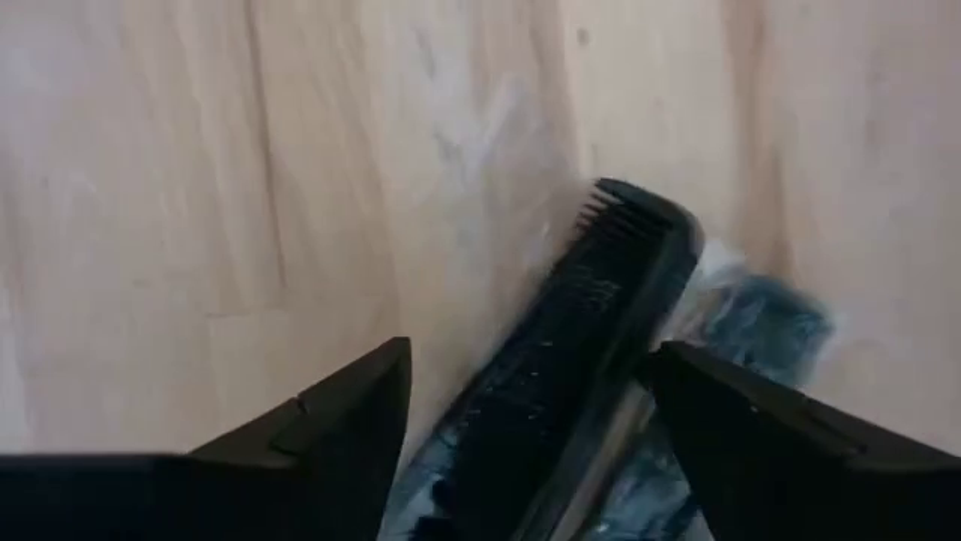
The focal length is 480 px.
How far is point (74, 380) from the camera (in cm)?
15.0
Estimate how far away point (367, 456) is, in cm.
7.5
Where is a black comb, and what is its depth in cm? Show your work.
Location: (485, 487)
Edge pixels: (497, 351), (605, 424)
Size in the image = sqrt((605 - 497)^2 + (424 - 351)^2) = 130 px
Actual size: about 3.3 cm
Depth = focal length * actual size / size in the image = 480 * 3.3 / 130 = 12.2 cm
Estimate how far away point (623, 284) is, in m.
0.115
